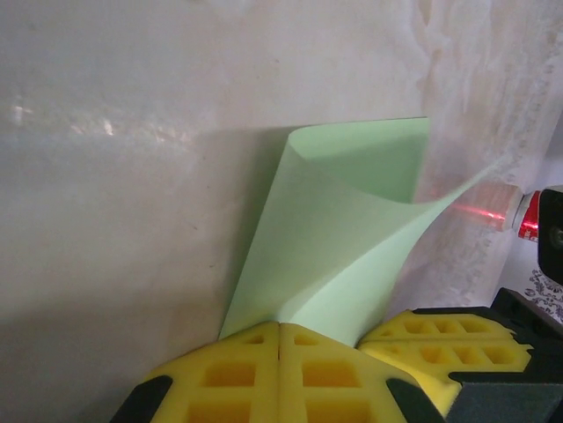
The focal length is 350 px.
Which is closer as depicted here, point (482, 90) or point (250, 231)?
point (250, 231)

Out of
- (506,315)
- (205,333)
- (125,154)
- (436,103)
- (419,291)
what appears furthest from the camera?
(419,291)

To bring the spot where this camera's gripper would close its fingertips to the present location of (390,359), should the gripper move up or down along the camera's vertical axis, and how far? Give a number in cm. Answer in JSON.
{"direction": "down", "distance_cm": 2.2}

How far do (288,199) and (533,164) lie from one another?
48.0 centimetres

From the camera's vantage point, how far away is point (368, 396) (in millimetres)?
59

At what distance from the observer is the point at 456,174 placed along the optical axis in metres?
0.183

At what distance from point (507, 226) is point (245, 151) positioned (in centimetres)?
45.9

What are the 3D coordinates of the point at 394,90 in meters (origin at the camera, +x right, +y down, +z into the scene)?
(0.036, -0.038, 0.105)

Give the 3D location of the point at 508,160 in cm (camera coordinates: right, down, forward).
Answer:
(19.7, -4.5, 28.9)

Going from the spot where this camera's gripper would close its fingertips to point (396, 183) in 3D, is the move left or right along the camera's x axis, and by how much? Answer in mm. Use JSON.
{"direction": "right", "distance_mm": 43}

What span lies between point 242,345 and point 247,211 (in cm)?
3.0

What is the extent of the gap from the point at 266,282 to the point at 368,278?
62 mm

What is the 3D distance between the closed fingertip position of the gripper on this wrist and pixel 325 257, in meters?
0.027

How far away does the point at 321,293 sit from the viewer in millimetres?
108

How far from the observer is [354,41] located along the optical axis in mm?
83

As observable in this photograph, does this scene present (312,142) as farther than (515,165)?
No

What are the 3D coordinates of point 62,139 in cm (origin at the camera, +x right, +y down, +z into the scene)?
(-2.7, -1.0, 4.4)

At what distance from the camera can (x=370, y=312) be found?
0.481 ft

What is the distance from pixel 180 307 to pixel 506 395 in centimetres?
11.6

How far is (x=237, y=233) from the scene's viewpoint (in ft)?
0.241

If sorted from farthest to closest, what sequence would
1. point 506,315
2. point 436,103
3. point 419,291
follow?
point 419,291
point 506,315
point 436,103

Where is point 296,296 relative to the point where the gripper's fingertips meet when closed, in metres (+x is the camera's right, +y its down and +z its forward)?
(0.005, -0.011, 0.003)

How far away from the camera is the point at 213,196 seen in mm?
65

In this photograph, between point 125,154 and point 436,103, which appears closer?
point 125,154

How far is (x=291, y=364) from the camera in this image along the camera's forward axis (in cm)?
6.9

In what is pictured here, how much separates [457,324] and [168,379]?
133mm

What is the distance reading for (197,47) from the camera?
54 mm
